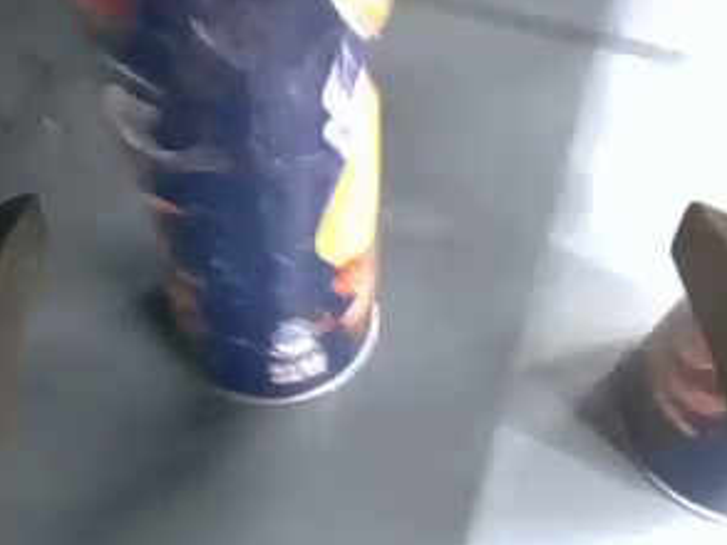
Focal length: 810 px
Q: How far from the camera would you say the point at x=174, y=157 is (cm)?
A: 16.2 cm
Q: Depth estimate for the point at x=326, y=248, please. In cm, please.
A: 19.2 cm
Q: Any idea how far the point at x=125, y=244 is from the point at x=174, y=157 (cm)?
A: 12.7 cm
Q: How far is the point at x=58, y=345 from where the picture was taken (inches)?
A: 10.2 in
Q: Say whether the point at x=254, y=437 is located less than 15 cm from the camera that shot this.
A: no
